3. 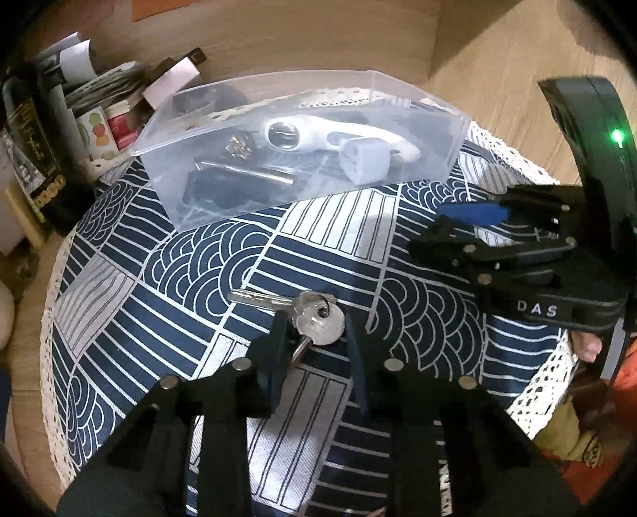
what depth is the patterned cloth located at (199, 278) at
About 136 mm

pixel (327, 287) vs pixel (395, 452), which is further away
Pixel (327, 287)

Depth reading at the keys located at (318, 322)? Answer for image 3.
About 122 mm

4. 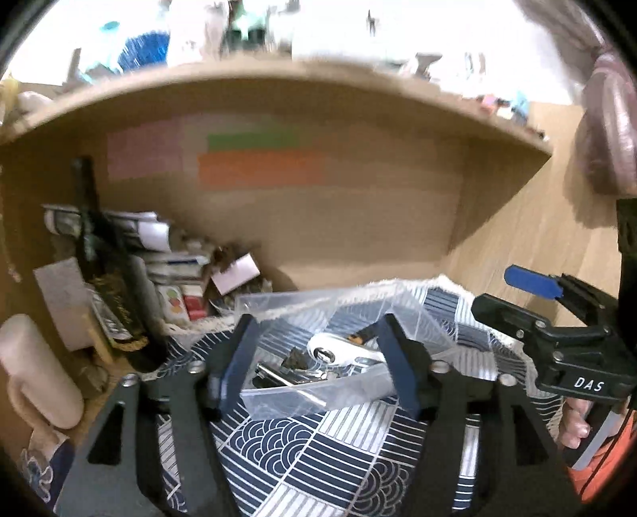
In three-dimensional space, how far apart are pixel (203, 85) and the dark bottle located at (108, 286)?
About 224 mm

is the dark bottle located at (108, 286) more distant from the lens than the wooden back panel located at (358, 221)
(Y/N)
N

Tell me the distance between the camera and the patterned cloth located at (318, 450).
About 202 mm

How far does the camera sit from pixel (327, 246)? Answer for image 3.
About 156 mm

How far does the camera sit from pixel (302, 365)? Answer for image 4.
About 296 mm

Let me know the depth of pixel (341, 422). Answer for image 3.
About 93 mm

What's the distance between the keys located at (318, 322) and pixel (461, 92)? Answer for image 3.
About 467 mm

